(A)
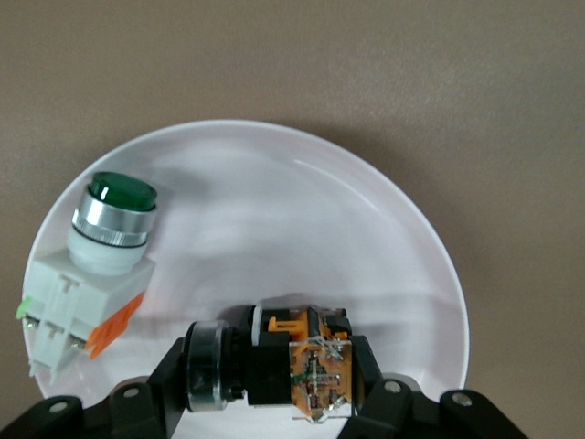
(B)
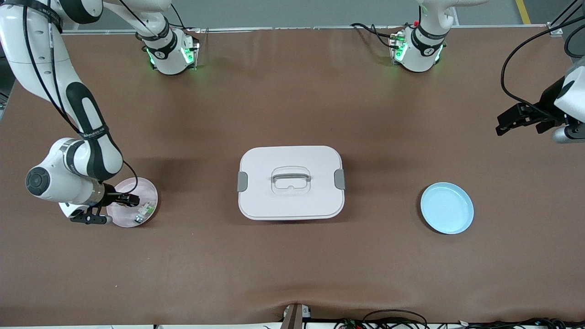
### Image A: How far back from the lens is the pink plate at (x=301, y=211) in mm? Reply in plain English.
About 144 millimetres from the camera.

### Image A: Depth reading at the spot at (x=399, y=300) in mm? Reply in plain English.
It's roughly 148 millimetres from the lens.

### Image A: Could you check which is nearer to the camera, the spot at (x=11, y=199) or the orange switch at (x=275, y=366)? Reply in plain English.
The orange switch at (x=275, y=366) is the nearer one.

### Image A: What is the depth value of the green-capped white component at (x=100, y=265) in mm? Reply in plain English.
Depth: 127 millimetres.

